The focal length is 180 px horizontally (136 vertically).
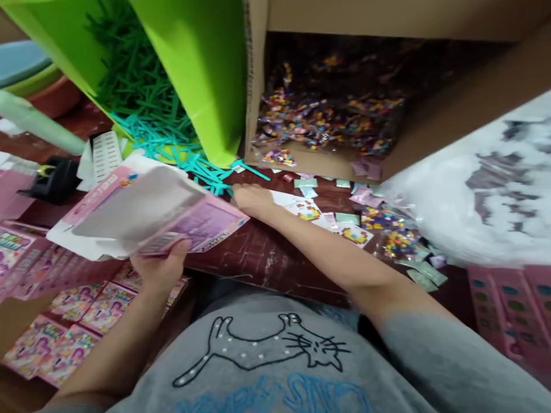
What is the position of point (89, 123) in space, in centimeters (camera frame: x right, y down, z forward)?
(-59.2, -35.4, 47.6)

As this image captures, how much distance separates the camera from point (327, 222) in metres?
0.45

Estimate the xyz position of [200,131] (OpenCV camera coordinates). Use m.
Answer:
(-0.151, -0.204, 0.348)

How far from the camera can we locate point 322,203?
1.562 feet

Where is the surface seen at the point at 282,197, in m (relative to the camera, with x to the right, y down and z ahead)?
(0.015, -0.031, 0.456)

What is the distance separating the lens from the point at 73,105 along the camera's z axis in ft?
1.53

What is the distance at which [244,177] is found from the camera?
474 mm

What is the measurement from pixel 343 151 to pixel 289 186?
0.633 feet

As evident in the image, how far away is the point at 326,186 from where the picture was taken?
1.622 ft

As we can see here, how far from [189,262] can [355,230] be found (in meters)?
0.38

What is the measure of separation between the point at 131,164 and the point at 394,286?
546 millimetres

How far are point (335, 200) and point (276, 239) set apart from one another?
195 mm

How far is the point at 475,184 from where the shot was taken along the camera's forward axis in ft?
1.92

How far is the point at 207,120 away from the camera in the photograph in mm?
345

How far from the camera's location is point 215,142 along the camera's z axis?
417 millimetres

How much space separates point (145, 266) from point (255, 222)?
24.6cm

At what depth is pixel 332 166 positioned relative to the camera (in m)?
0.51

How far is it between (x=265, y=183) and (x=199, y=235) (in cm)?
27.1
